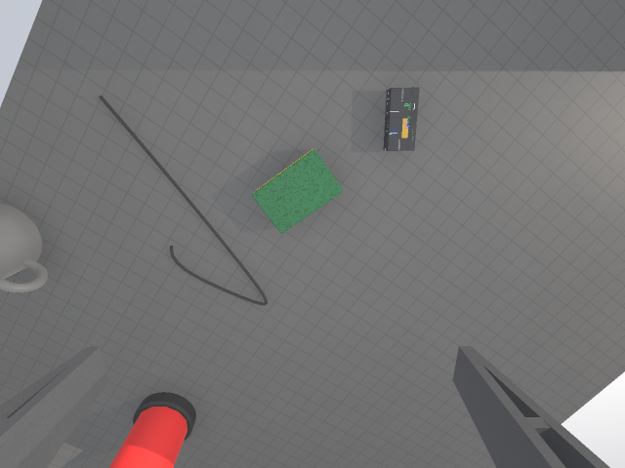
For the fingers to line up with the box at (400, 119), the hand should shift 10.8 cm right.
From the current fingertip position, the point at (212, 89) is reached by moving 10.2 cm left, 11.1 cm up and 30.6 cm forward.
The TCP, moving up or down in the tool frame to center on the box at (400, 119), needs to go 7.8 cm up.
The distance from the fingertips to the sponge at (297, 191) is 28.0 cm.
To land the fingertips on the point at (271, 33), translate the gripper 3.3 cm left, 16.6 cm up and 30.9 cm forward.
In the pointing direction, the distance still to close between the jaws and the box at (400, 119) is 28.9 cm.
